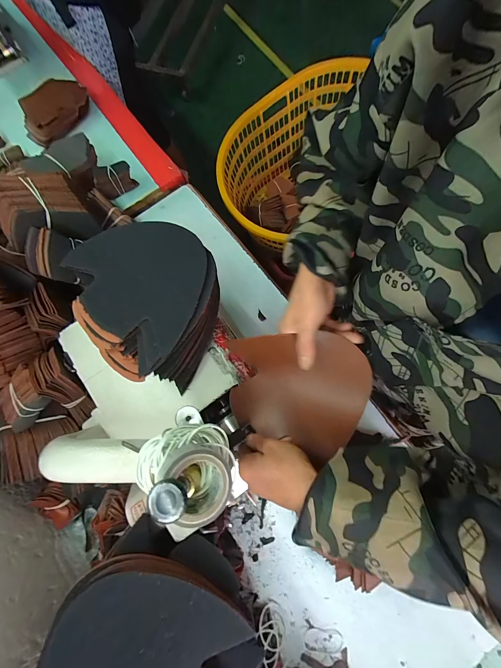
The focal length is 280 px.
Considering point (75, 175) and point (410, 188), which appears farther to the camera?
point (75, 175)

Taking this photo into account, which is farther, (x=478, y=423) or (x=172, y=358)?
(x=172, y=358)

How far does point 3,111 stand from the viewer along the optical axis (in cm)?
67.5

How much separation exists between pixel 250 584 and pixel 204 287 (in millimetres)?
494

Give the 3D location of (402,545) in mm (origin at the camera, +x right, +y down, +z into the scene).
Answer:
(125, 174, 231)

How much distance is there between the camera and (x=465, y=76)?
0.20m

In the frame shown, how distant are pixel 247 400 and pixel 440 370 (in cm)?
22.7

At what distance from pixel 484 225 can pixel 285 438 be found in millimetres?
290

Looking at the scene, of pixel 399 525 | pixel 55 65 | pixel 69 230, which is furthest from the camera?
pixel 55 65

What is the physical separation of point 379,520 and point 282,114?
1.06 metres

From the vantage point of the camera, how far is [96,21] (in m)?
0.66

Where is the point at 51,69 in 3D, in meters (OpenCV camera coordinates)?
(-0.489, -0.652, 0.692)

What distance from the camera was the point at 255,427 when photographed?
0.38 meters

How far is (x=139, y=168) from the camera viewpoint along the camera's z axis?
61.3 cm

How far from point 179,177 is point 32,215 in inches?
12.51

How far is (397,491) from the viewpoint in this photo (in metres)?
0.25

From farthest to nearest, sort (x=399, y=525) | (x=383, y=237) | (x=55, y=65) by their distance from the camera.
(x=55, y=65)
(x=383, y=237)
(x=399, y=525)

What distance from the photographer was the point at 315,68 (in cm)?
80.7

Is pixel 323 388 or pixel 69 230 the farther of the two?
pixel 69 230

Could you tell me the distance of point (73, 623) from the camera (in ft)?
0.91

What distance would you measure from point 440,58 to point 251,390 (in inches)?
13.64

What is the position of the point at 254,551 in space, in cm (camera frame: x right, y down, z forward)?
(0.7, 36.9, 47.8)

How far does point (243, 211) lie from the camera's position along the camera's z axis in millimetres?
1017
